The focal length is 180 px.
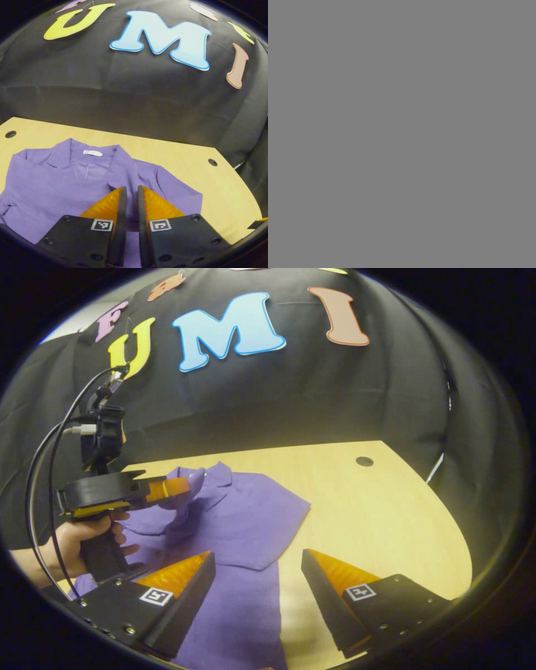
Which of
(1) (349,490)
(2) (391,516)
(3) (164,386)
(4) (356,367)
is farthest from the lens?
(3) (164,386)

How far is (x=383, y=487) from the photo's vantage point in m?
0.361

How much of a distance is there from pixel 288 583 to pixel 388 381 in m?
0.683

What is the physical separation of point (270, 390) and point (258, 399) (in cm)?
4.8

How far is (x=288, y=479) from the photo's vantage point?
1.460 feet

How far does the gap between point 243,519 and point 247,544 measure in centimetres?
7.9

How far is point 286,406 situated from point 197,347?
37.4 cm

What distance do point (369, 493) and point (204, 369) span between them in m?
0.607

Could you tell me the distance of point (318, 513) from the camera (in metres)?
0.331

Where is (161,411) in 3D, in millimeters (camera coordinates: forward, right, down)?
(551, -391, -247)

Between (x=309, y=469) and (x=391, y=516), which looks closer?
(x=391, y=516)

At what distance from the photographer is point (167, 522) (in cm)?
33.4

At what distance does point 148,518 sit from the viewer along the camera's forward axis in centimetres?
35.4

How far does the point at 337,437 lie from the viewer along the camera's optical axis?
585mm

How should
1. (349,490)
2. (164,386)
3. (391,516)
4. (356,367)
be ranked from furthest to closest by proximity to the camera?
1. (164,386)
2. (356,367)
3. (349,490)
4. (391,516)

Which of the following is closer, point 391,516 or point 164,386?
point 391,516

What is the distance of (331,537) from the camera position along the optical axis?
0.276 m

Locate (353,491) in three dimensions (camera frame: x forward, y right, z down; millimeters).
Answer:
(369, 194, 56)

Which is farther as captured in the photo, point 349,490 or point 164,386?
point 164,386

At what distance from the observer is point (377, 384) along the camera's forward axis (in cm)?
45.1

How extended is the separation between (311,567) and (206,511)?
1.020 ft

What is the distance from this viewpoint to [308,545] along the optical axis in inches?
10.59

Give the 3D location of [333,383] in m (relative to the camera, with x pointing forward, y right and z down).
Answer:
(0.471, 0.208, -0.303)
